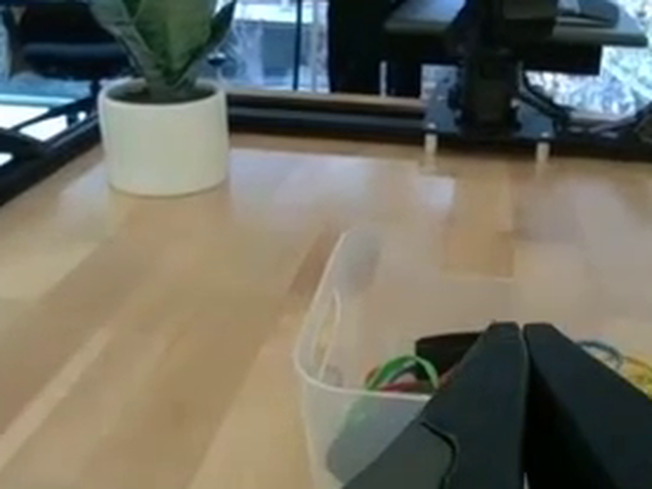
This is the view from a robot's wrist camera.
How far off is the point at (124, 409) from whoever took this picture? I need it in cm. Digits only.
37.5

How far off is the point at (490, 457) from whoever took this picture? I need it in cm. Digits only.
6.6

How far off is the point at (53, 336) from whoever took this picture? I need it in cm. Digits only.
43.5

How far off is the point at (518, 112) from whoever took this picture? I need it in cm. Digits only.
75.5

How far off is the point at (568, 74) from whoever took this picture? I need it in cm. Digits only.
100.3

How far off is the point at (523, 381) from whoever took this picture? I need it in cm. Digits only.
8.3

